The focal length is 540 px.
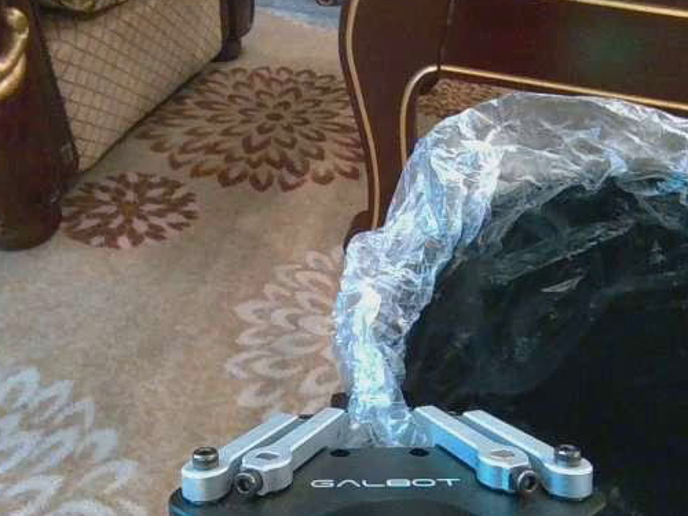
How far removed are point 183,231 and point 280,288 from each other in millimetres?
206

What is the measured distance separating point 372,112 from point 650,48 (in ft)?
1.026

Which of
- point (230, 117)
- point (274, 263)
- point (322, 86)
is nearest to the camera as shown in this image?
point (274, 263)

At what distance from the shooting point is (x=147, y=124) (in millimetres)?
1151

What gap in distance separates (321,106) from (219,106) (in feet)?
0.770

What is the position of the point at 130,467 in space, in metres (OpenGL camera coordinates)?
(-0.227, -0.224, -0.570)

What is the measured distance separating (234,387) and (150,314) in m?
0.175

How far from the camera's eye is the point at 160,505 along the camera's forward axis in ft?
1.769

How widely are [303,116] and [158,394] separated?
78.6 centimetres

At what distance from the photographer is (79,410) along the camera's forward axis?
0.618 m

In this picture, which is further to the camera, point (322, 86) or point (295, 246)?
point (322, 86)

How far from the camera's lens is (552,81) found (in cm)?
62.6

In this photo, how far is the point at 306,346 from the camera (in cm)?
72.3

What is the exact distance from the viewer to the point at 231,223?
36.08 inches

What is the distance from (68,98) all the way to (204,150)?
0.298 metres

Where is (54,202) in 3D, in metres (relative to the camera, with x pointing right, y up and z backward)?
(-0.447, 0.085, -0.843)

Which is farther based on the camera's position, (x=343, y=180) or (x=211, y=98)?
(x=211, y=98)

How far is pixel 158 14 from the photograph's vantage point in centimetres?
103.6

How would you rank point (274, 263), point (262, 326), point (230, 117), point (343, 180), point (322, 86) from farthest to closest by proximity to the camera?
point (322, 86), point (230, 117), point (343, 180), point (274, 263), point (262, 326)

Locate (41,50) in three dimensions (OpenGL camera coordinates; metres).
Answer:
(-0.407, 0.280, -0.741)

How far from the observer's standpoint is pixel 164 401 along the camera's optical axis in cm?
63.7

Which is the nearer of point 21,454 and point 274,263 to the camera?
point 21,454

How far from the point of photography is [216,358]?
0.694m
